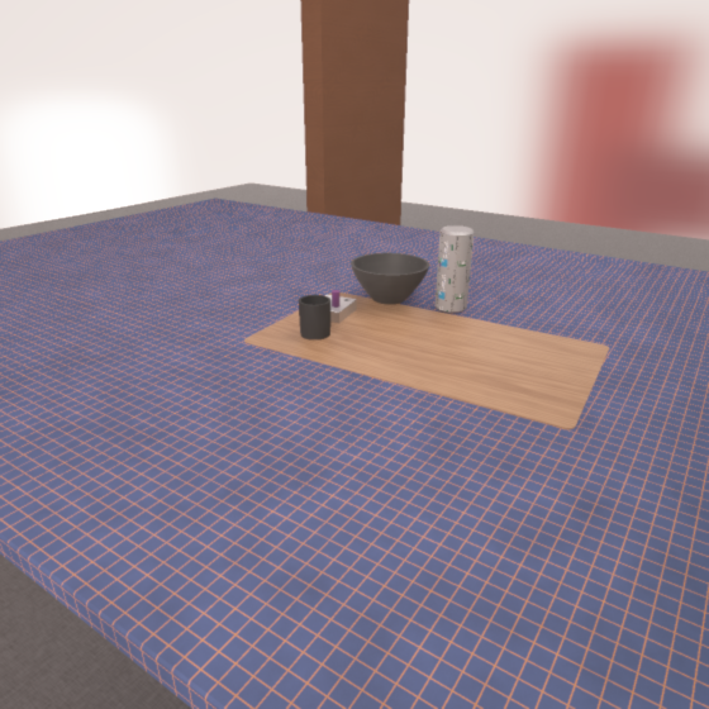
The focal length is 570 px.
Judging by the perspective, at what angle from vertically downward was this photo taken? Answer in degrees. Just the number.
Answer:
65
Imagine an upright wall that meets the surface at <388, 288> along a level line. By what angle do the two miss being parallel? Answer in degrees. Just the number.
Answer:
30
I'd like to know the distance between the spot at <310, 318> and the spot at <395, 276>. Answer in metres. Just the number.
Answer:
0.17
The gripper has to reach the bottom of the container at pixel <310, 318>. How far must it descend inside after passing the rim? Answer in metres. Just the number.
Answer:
0.05
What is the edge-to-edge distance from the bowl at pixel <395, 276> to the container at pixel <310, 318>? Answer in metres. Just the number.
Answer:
0.11
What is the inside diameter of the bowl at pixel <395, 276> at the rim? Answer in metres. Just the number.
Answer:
0.12
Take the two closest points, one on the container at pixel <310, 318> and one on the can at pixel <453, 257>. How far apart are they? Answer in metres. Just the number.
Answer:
0.20
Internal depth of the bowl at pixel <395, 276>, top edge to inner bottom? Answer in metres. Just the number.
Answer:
0.06
